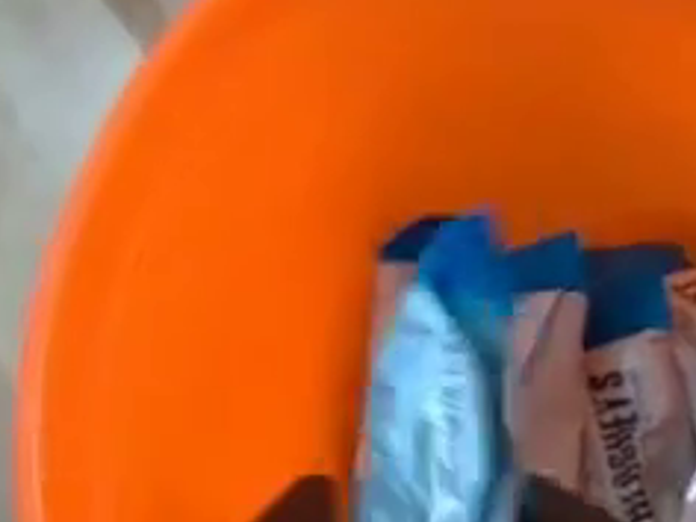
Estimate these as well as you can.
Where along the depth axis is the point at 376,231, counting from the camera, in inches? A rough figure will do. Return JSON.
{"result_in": 7}

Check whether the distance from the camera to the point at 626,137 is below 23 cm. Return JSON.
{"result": true}

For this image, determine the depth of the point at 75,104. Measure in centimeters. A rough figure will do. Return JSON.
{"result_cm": 30}

